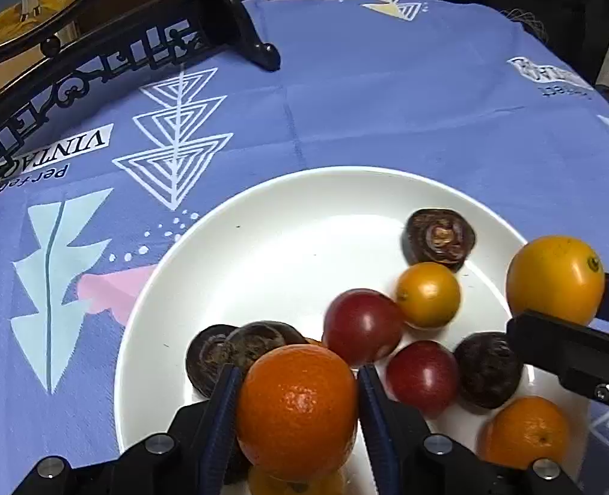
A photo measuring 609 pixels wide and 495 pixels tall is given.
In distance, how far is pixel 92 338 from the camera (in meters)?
0.20

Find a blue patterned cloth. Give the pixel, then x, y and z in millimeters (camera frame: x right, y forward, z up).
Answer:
[363,86], at (57, 332, 156)

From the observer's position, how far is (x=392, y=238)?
0.744 ft

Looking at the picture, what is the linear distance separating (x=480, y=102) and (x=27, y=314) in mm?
435

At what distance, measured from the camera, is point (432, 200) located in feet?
0.72

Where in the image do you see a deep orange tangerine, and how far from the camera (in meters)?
[297,411], 0.091 meters

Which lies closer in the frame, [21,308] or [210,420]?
[210,420]

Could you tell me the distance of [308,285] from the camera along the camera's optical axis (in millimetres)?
214

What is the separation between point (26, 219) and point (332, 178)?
0.852ft

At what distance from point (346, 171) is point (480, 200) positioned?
0.11 m

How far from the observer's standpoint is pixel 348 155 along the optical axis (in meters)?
0.28

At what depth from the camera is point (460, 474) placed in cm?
6.2

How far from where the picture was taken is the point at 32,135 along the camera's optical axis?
1.022ft

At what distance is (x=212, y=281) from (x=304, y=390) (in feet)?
0.41

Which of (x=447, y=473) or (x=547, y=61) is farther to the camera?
(x=547, y=61)

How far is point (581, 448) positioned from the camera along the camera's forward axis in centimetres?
13.3

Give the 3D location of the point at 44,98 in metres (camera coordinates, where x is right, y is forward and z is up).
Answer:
(-0.242, 0.265, 0.148)

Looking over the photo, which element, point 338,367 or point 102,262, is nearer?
point 338,367

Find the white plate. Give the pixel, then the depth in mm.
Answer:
(277, 249), 221 mm

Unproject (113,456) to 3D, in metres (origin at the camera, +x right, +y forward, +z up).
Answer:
(-0.109, 0.165, -0.117)
